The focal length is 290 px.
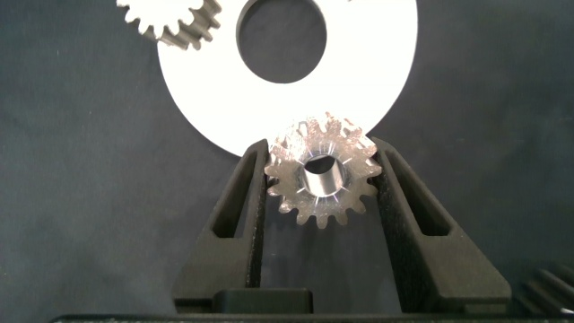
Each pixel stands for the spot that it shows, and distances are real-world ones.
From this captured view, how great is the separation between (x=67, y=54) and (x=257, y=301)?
0.644ft

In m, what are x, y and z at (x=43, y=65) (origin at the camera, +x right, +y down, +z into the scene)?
(-0.151, -0.059, 0.177)

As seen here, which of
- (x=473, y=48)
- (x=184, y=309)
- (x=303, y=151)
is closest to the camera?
(x=184, y=309)

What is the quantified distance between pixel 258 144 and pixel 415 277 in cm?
6.9

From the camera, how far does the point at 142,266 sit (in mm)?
189

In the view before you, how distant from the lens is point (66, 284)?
19.5cm

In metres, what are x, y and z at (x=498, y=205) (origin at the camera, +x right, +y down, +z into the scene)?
(0.118, 0.025, 0.165)

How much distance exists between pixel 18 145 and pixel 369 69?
0.222 meters

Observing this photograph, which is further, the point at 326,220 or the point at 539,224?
the point at 539,224

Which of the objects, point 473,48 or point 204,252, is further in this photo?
point 473,48

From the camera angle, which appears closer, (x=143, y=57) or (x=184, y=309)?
(x=184, y=309)

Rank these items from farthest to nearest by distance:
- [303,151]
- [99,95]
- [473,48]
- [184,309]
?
[99,95], [473,48], [303,151], [184,309]

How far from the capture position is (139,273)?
19.0cm

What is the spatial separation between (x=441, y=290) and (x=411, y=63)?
12.5 cm

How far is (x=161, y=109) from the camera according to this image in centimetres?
17.4

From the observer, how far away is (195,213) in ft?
0.595

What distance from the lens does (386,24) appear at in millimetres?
152

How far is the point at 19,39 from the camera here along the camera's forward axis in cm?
17.6

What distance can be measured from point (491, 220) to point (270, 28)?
0.546 ft

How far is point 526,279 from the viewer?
6.65 inches

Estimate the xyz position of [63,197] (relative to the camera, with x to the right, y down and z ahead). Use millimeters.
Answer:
(-148, 23, 187)

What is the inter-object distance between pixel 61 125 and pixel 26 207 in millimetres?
62

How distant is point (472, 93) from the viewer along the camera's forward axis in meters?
0.158
